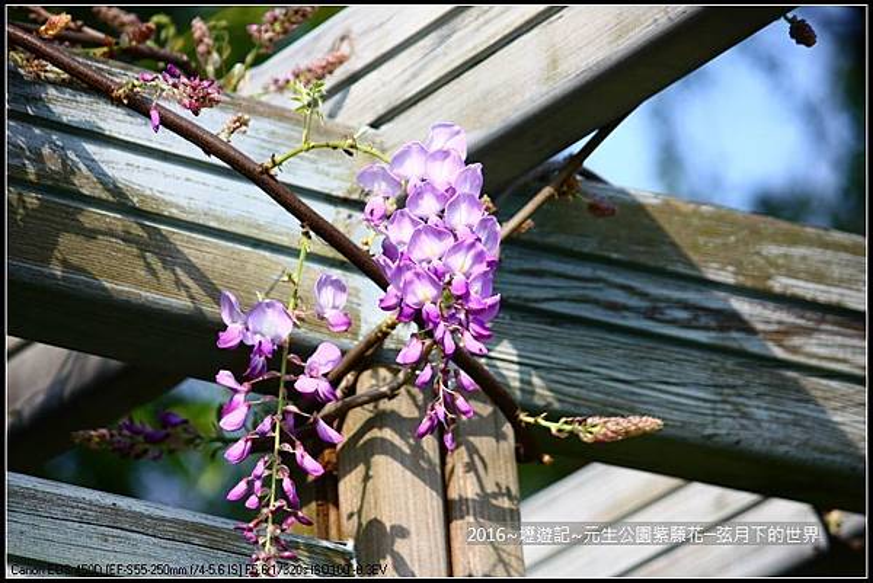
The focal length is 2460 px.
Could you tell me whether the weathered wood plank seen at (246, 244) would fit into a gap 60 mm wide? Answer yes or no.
No.
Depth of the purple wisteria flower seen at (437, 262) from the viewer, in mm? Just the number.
1111
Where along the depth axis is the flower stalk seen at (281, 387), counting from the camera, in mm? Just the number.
1150
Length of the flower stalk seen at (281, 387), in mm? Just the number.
157
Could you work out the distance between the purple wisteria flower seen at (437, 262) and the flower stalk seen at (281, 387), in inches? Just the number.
4.0
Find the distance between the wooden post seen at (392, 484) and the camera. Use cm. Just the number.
127.0
